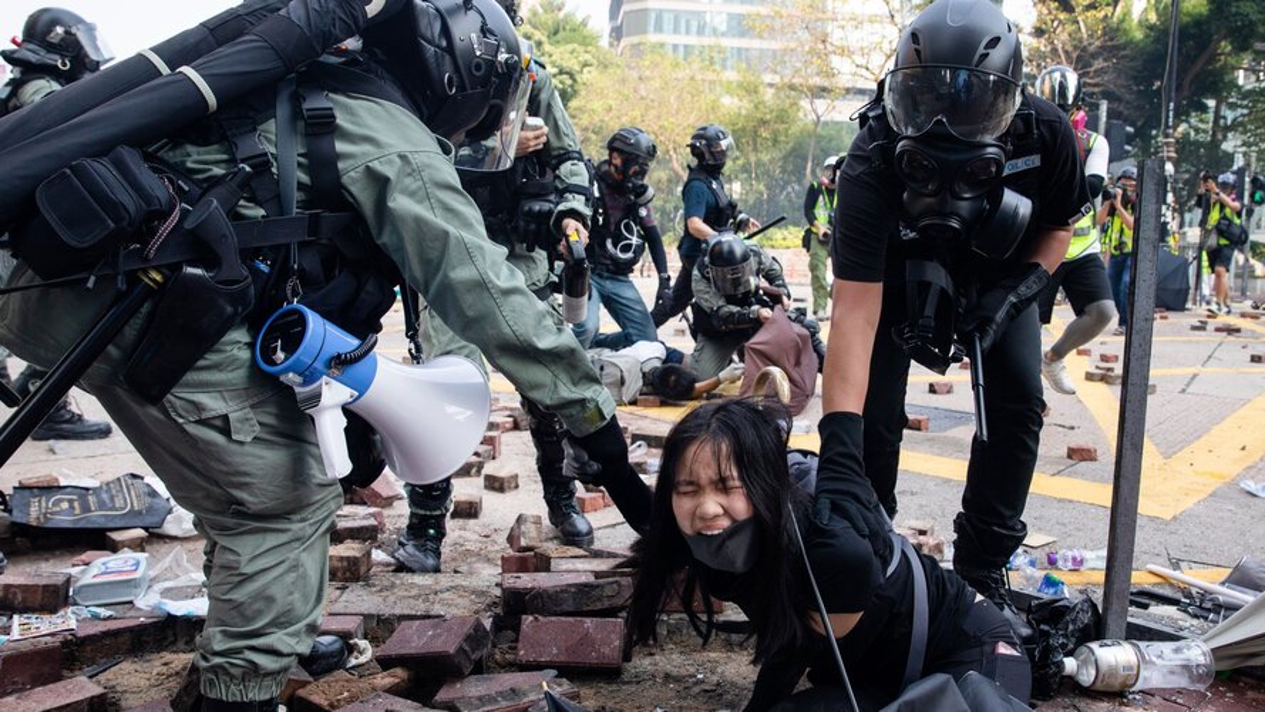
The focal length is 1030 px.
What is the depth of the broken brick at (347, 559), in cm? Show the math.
Edge pixels: (328, 562), (372, 562)
True size ≈ 15.7 cm
Size in pixels = 372 − 328 = 44 px
Depth = focal length × true size / size in pixels = 1030 × 15.7 / 44 = 367.5 cm
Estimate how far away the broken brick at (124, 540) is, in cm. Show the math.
Edge pixels: (105, 539), (148, 538)
True size ≈ 16.5 cm
Size in pixels = √((148 − 105)² + (539 − 538)²) = 43 px
Depth = focal length × true size / size in pixels = 1030 × 16.5 / 43 = 395.2 cm
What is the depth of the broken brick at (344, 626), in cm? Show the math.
Edge pixels: (320, 628), (364, 627)
True size ≈ 13.2 cm
Size in pixels = √((364 − 320)² + (628 − 627)²) = 44 px
Depth = focal length × true size / size in pixels = 1030 × 13.2 / 44 = 309.0 cm
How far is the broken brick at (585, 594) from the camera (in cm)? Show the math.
Edge pixels: (525, 603), (632, 592)
True size ≈ 33.3 cm
Size in pixels = √((632 − 525)² + (603 − 592)²) = 108 px
Depth = focal length × true size / size in pixels = 1030 × 33.3 / 108 = 317.6 cm
